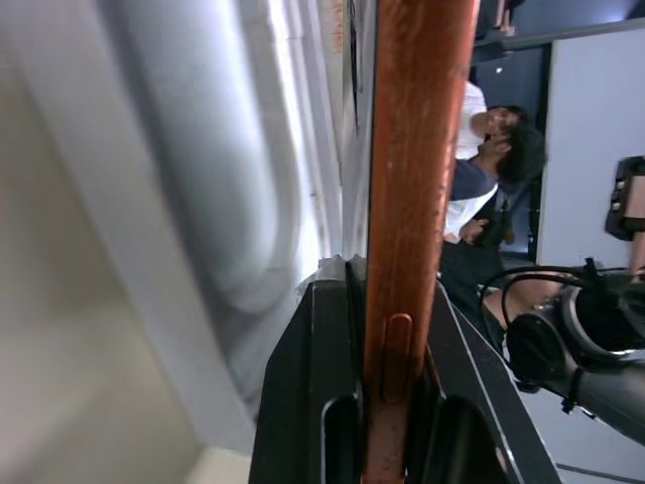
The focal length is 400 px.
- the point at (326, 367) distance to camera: 6.2 cm
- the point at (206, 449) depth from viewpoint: 14.1 cm
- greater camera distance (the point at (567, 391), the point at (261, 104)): the point at (567, 391)
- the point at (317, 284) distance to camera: 8.0 cm
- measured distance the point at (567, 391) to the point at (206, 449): 31.5 cm
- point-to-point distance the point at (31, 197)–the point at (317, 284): 6.0 cm
